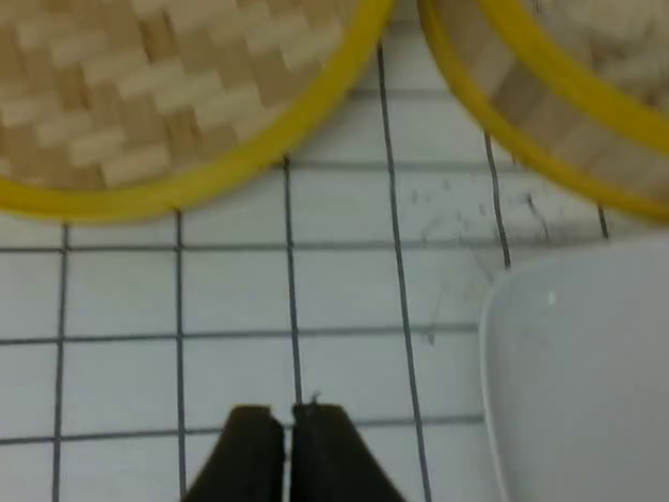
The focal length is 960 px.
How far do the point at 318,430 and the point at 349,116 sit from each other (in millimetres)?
347

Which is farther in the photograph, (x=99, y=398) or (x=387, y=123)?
(x=387, y=123)

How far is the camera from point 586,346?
41.0 centimetres

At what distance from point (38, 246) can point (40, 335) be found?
3.9 cm

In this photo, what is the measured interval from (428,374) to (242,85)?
14.3cm

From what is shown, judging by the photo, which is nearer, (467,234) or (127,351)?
(127,351)

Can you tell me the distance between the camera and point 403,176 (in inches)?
17.17

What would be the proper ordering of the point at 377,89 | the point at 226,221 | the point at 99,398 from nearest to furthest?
the point at 99,398
the point at 226,221
the point at 377,89

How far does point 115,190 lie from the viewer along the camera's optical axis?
388 mm

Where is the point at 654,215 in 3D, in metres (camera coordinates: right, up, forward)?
(0.142, 0.016, 0.441)

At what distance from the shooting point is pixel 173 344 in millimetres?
385

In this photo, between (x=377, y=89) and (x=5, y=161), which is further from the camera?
(x=377, y=89)

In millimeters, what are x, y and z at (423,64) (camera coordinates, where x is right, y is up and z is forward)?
(42, 89, 462)

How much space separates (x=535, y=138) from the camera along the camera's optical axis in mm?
423

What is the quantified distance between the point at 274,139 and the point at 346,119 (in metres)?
0.066

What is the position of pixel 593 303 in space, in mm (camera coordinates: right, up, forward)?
(108, -22, 414)

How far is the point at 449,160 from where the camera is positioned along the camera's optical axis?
1.455 feet

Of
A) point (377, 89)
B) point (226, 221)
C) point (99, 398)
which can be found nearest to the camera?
point (99, 398)

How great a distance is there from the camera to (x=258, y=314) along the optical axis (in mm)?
397

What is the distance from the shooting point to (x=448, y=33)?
17.24 inches

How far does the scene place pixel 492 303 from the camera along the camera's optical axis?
1.280 feet

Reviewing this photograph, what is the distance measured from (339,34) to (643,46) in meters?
0.139

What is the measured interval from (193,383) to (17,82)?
0.499 feet
